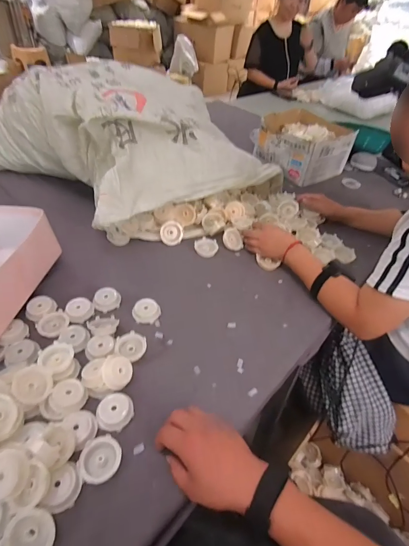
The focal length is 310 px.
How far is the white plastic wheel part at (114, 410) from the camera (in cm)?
46.0
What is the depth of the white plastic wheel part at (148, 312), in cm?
60.0
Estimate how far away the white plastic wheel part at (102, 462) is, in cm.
41.5
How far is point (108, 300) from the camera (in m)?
0.602
